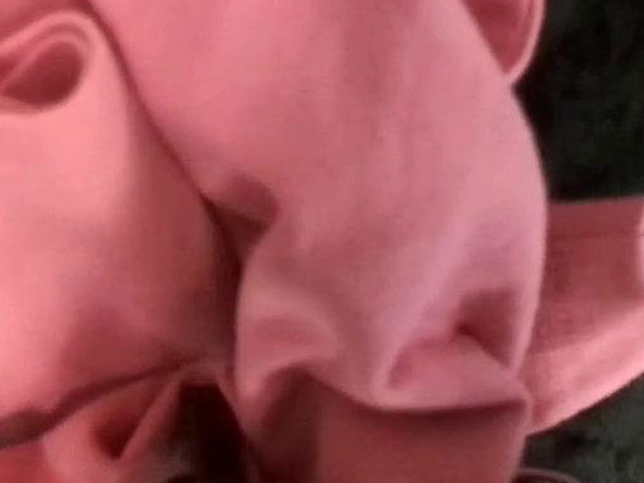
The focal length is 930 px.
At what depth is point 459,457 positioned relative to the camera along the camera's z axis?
129 mm

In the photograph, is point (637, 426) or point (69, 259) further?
point (637, 426)

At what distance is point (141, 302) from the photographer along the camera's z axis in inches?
5.34

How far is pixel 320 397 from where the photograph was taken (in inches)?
5.04

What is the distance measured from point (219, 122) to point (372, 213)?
22 mm

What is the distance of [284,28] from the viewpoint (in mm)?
115

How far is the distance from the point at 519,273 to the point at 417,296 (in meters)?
0.016

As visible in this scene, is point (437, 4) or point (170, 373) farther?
point (170, 373)

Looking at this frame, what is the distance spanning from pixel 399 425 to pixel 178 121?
5.0cm

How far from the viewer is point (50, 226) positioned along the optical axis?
128 millimetres

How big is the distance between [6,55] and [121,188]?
23mm

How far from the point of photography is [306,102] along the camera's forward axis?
0.117 m

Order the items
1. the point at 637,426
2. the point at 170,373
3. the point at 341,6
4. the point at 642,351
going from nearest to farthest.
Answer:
the point at 341,6
the point at 170,373
the point at 642,351
the point at 637,426

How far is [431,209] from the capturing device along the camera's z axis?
11.9 centimetres

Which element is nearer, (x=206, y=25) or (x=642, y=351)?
(x=206, y=25)

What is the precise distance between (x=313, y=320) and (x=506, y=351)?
0.030 metres

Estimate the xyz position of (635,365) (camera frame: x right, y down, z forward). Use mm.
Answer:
(53, 22, 172)

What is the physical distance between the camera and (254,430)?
133 millimetres

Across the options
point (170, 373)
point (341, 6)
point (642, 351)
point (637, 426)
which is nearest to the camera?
point (341, 6)

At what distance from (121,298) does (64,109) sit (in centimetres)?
3.0

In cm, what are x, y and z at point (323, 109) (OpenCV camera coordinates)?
(0.0, -1.6, 11.7)

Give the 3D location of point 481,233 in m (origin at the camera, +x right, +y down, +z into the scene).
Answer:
(0.019, -0.001, 0.123)

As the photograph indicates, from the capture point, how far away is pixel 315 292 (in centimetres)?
12.2
